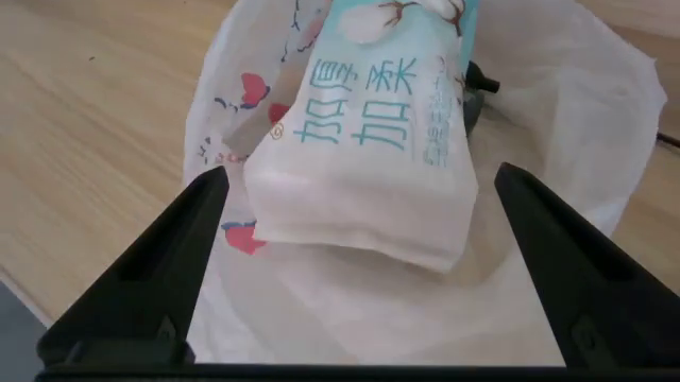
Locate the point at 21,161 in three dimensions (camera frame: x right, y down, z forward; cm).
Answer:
(-27.6, -2.4, 30.0)

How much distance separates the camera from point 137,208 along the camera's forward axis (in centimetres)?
26.3

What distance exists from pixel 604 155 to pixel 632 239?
0.322 feet

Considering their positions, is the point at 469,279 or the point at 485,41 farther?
the point at 485,41

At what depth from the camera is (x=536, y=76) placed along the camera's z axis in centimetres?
26.3

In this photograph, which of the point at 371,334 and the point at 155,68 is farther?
the point at 155,68

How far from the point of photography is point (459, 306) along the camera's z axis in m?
0.210

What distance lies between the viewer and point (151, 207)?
0.264m

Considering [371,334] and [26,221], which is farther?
[26,221]

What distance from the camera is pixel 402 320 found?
0.206 meters

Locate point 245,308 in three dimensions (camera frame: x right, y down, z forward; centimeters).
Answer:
(-5.7, 7.3, 21.2)

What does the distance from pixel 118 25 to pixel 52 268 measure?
0.341 metres

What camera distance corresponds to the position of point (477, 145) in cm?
28.3

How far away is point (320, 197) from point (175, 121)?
238mm

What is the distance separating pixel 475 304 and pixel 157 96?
13.36 inches

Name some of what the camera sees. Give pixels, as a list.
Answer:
- pack (371, 138)

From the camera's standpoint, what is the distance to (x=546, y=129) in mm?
255

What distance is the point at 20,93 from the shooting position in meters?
0.359
